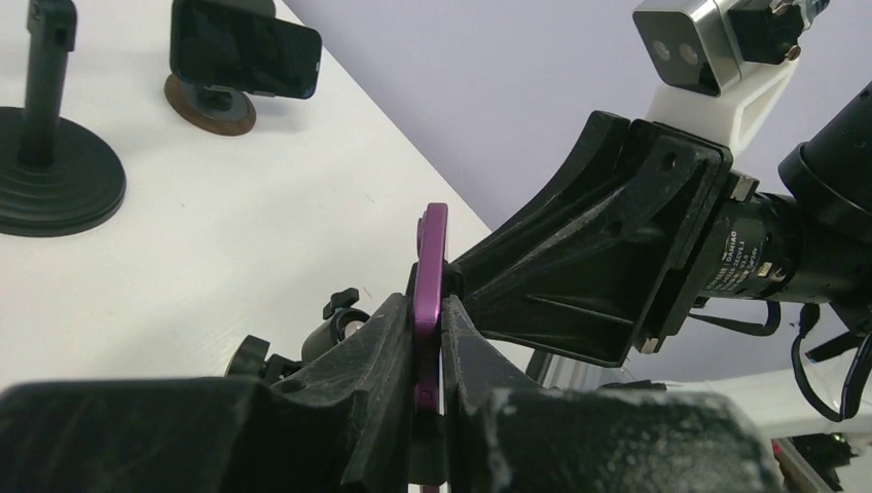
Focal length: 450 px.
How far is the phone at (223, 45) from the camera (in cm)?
43.5
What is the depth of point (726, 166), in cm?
16.3
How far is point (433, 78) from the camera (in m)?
0.714
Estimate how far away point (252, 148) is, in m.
0.495
